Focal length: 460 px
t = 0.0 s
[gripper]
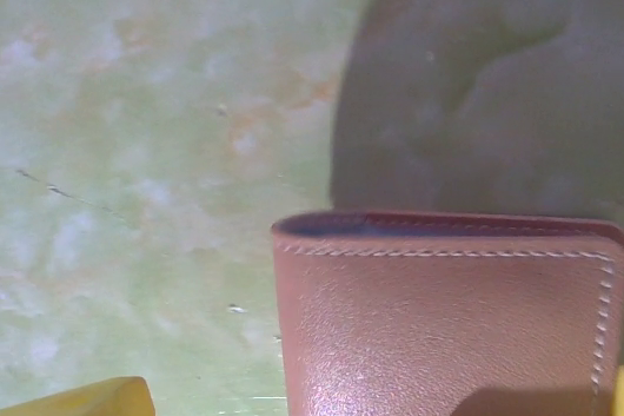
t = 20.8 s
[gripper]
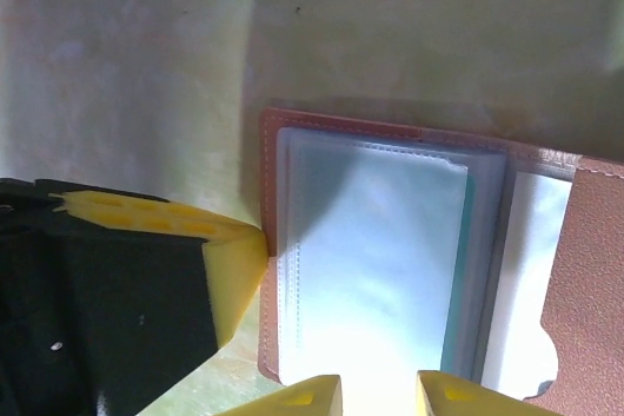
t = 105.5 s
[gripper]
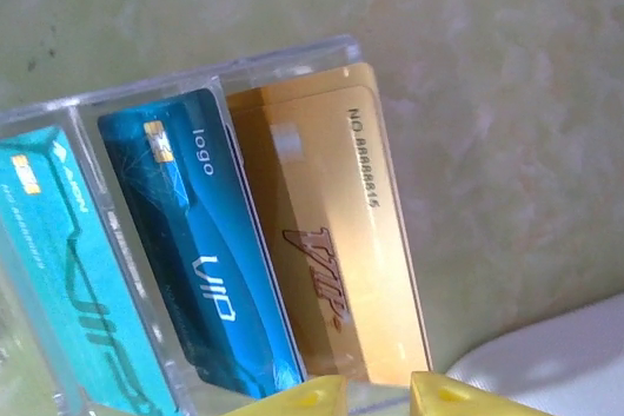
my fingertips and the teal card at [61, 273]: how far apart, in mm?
105 mm
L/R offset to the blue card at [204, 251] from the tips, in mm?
left by 48 mm
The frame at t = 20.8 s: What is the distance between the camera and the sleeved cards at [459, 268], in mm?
117 mm
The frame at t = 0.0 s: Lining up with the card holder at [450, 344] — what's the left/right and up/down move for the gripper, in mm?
right by 14 mm; up by 12 mm
